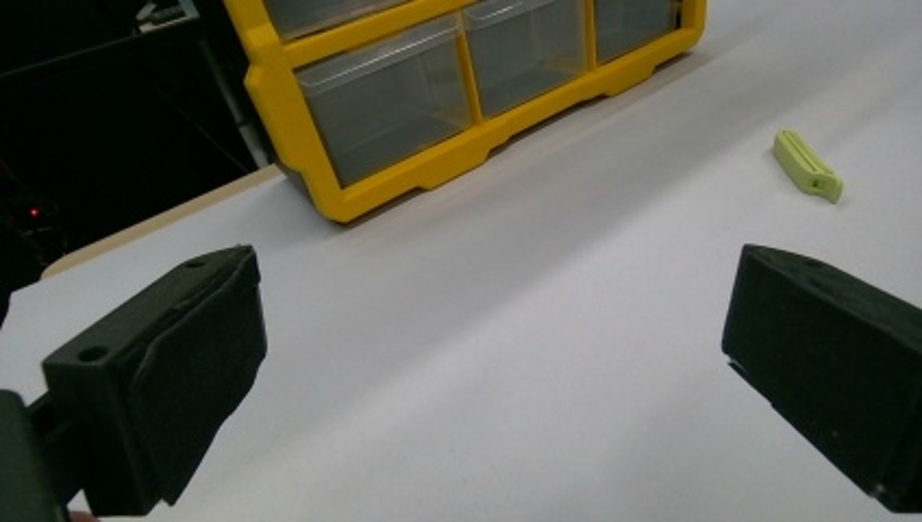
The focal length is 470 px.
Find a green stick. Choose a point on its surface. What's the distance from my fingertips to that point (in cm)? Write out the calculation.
Where the fingertips would meet: at (503, 269), depth ≈ 11.2 cm
Green stick: at (807, 166), depth ≈ 25.0 cm
Forward = object depth − fingertip depth = 25.0 − 11.2 = 13.8 cm
Right of the fingertips ≈ 17.5 cm
Down from the fingertips ≈ -5.3 cm
Distance = √(forward² + right² + down²) = √(13.8² + 17.5² + (-5.3)²) = 22.9 cm
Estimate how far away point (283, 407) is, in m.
0.210
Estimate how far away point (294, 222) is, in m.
0.350
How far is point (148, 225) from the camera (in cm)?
40.7
